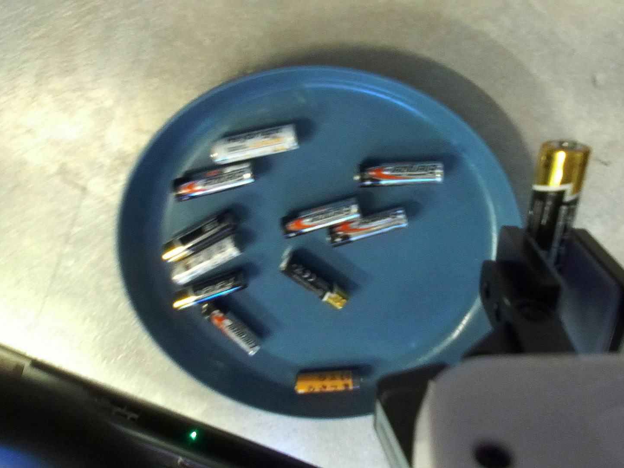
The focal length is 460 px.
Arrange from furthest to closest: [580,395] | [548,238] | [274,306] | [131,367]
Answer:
[131,367], [274,306], [548,238], [580,395]

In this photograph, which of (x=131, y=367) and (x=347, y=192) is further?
(x=131, y=367)

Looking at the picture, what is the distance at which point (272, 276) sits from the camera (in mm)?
316

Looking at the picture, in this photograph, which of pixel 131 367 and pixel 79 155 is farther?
pixel 131 367

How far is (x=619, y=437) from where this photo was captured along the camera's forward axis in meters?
0.061

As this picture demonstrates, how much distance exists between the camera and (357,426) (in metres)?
0.383

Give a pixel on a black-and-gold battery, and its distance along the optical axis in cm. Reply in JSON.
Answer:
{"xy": [560, 204], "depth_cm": 13.6}

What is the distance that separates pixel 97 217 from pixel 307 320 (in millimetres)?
156

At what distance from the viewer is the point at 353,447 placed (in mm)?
395

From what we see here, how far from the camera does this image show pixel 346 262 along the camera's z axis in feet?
1.007

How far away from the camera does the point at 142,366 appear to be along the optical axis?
36.8 cm

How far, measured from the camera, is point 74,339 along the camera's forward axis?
360mm

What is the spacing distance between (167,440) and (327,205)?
254 millimetres

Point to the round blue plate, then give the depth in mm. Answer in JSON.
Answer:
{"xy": [423, 320], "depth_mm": 324}

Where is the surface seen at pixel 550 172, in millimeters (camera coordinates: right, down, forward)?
(73, -19, 135)

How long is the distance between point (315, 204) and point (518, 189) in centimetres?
12.7

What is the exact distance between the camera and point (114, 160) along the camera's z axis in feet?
0.951

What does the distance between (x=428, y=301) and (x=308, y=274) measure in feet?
0.285

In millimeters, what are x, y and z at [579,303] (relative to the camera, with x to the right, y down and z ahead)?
(67, 18, 111)
